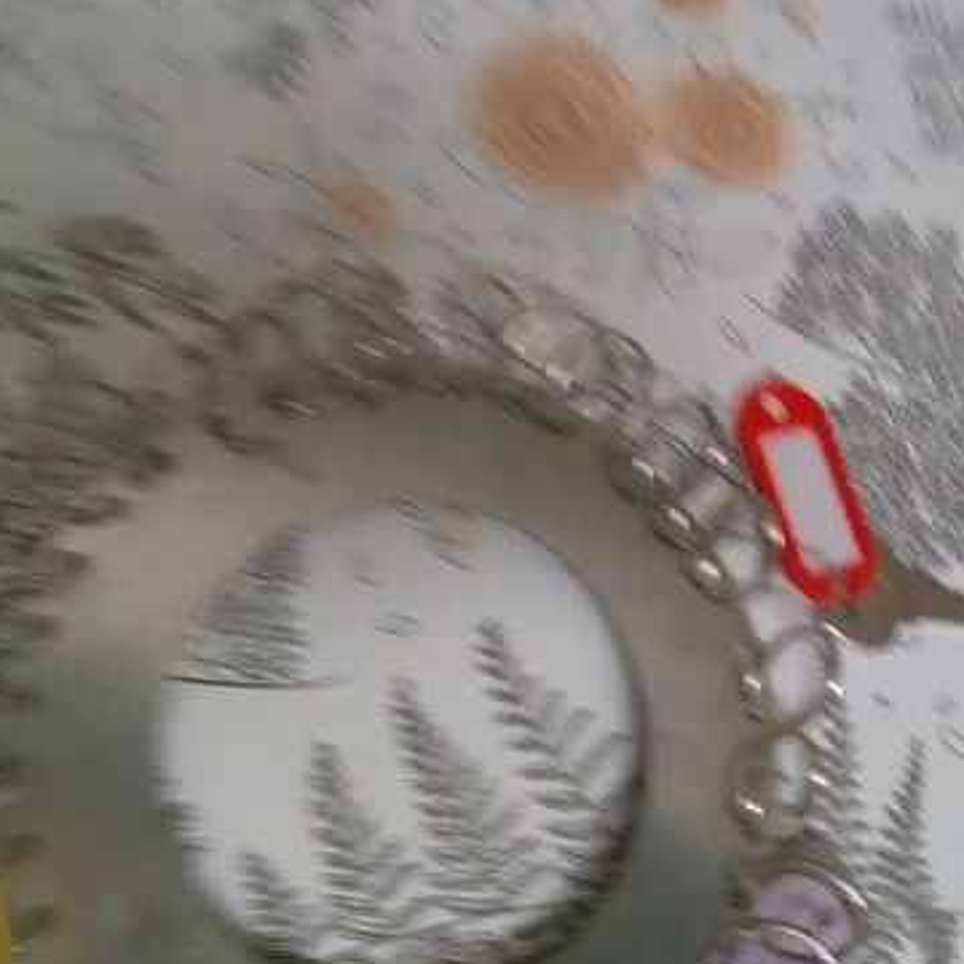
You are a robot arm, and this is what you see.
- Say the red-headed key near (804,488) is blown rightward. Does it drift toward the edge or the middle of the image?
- The edge.
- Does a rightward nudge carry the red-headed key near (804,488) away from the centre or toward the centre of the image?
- Away from the centre.
